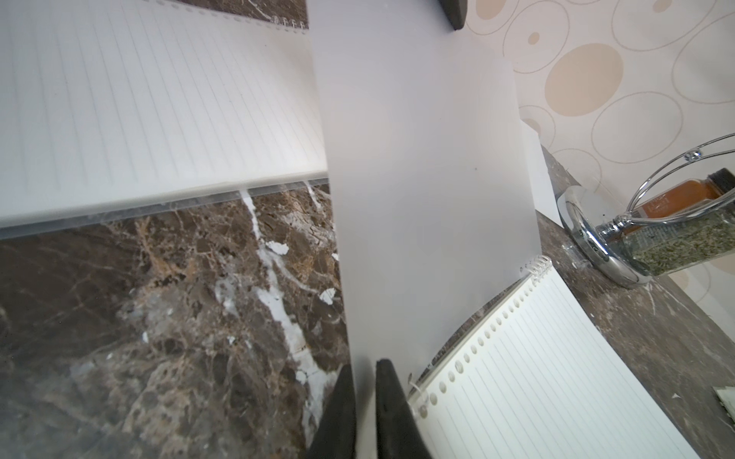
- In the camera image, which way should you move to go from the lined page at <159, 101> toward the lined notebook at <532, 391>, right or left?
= right
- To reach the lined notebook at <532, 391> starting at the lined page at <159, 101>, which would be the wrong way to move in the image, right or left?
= left
